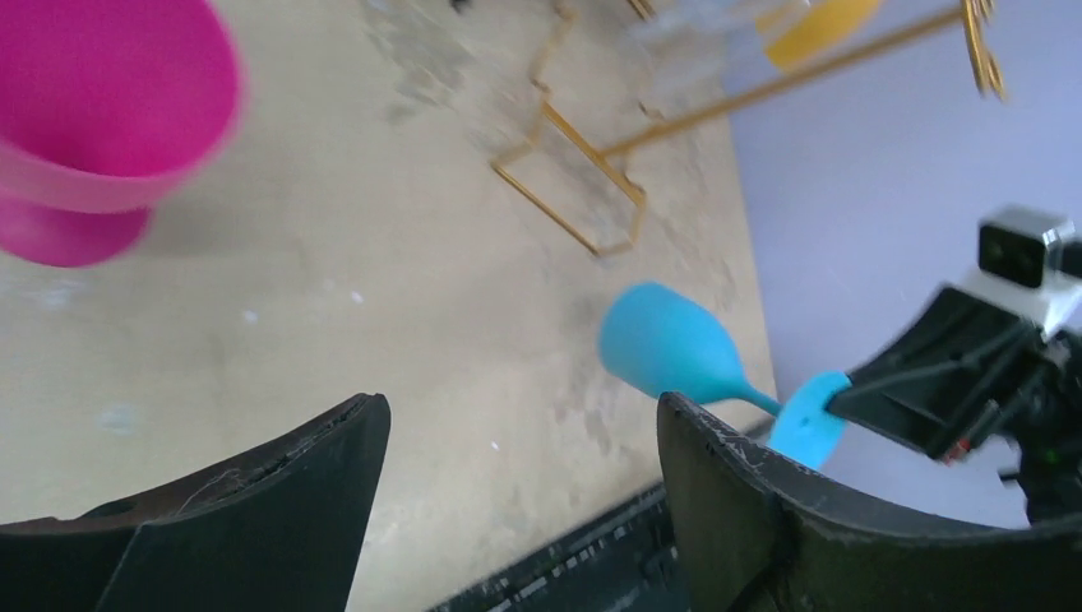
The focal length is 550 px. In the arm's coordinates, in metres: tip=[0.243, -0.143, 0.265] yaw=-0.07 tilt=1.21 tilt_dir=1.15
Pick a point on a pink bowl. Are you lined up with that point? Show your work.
Pink bowl: at (121, 96)
Where the gripper would land, going straight down: (250, 424)
Error right in the image ≈ -0.093 m
Error up in the image ≈ 0.127 m
Image right, in the arm's axes = (cos(yaw), sin(yaw)) = (cos(-0.07), sin(-0.07)) = (0.998, -0.070)
Image up, in the arm's axes = (-sin(yaw), cos(yaw)) = (0.070, 0.998)
Move = error right · image right + error up · image up = -0.093 · (0.998, -0.070) + 0.127 · (0.070, 0.998) = (-0.084, 0.133) m
New position = tip + move = (0.243, -0.143) + (-0.084, 0.133) = (0.159, -0.010) m
Distance to move = √((-0.084)² + 0.133²) = 0.157 m
Lined up (within 0.02 m)? 0.157 ≥ 0.02, so no
